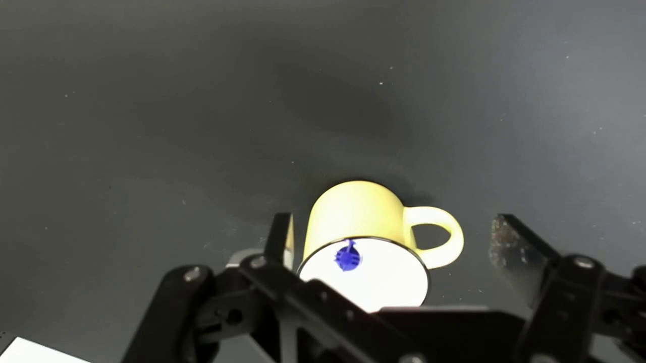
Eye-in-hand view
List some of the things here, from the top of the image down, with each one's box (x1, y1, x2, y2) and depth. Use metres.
yellow mug: [298, 180, 464, 312]; 0.246 m
blue plastic object: [335, 239, 361, 271]; 0.242 m

